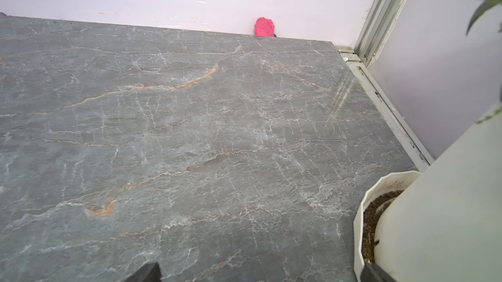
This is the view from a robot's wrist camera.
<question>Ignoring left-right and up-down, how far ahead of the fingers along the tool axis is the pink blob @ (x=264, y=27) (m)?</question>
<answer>0.379 m from the fingertips.</answer>
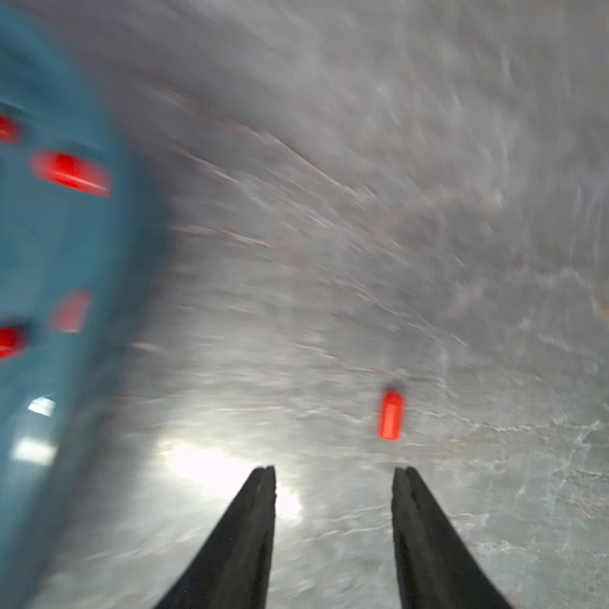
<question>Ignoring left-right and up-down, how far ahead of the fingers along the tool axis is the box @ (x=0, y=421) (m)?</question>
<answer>0.046 m from the fingertips.</answer>
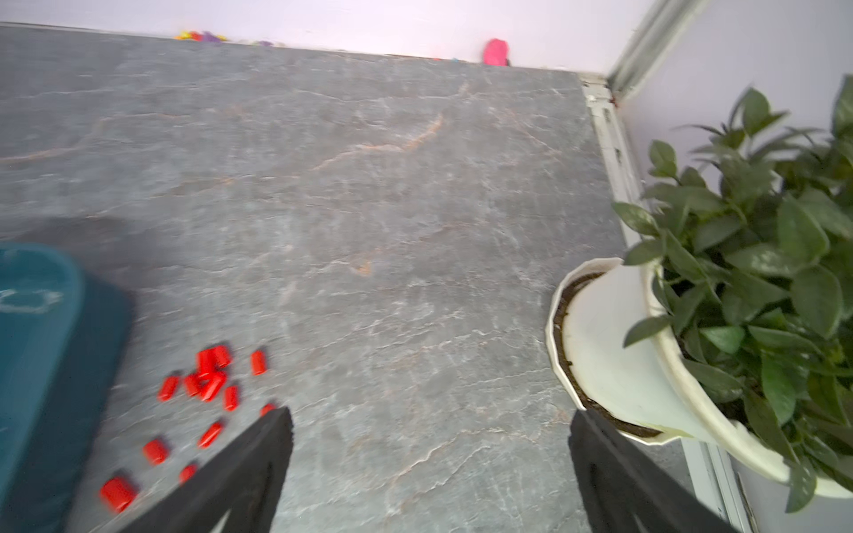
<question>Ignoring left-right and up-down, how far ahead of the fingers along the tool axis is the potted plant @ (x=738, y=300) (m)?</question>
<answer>0.067 m from the fingertips.</answer>
